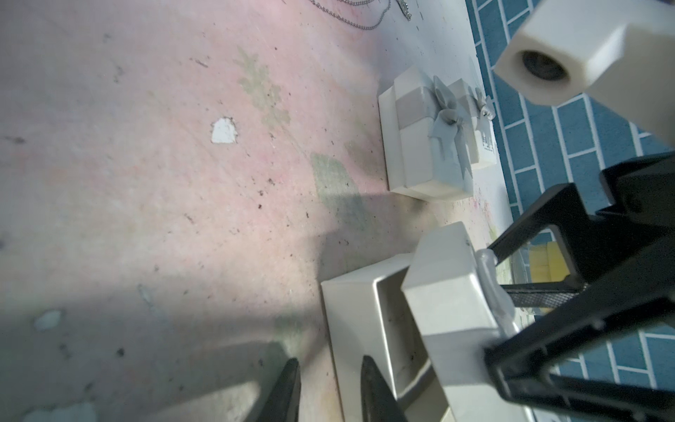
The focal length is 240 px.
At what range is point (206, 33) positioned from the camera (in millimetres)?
93

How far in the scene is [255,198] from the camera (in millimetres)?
96

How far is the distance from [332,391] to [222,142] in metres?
0.108

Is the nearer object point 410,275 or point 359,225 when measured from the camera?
point 410,275

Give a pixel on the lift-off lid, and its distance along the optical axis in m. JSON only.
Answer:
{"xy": [445, 292], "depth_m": 0.076}

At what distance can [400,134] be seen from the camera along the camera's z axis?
158mm

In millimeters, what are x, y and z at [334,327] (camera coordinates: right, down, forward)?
(2, 43, 107)

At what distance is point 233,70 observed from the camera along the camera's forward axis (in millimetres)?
98

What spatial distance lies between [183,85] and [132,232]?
5.1 centimetres

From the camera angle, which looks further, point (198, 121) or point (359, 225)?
point (359, 225)

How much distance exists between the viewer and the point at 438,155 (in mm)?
149

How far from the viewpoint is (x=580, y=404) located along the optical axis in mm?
68

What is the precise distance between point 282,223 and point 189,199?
3.6 centimetres

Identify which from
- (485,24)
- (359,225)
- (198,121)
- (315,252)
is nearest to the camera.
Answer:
(198,121)

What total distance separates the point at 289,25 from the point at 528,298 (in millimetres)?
188

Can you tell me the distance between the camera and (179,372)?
70 millimetres

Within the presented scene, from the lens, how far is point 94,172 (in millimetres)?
65

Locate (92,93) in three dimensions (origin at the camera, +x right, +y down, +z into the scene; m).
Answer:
(-0.067, -0.036, 0.067)
